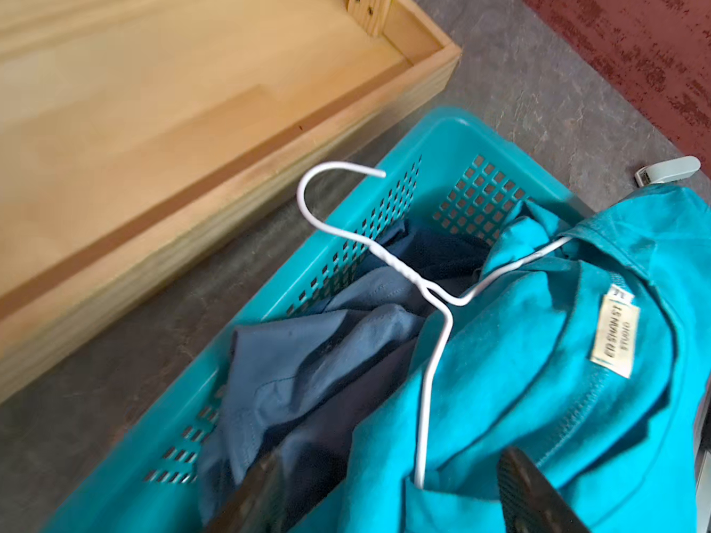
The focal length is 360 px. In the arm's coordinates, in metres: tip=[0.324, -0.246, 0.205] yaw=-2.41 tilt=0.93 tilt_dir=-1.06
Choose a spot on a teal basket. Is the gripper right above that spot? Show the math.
Teal basket: at (121, 530)
Spot straight below the gripper: (347, 457)
Error right in the image ≈ -0.091 m
Error up in the image ≈ -0.026 m
Image right, in the arm's axes = (cos(yaw), sin(yaw)) = (cos(-2.41), sin(-2.41)) = (-0.744, -0.668)
Image up, in the arm's axes = (-sin(yaw), cos(yaw)) = (0.668, -0.744)
Move = error right × image right + error up × image up = -0.091 × (-0.744, -0.668) + (-0.026) × (0.668, -0.744) = (0.050, 0.080) m
Goal = tip + move = (0.324, -0.246) + (0.050, 0.080) = (0.374, -0.166) m
Length of the move = √(0.050² + 0.080²) = 0.094 m
Lined up (within 0.02 m)? 0.094 ≥ 0.02, so no
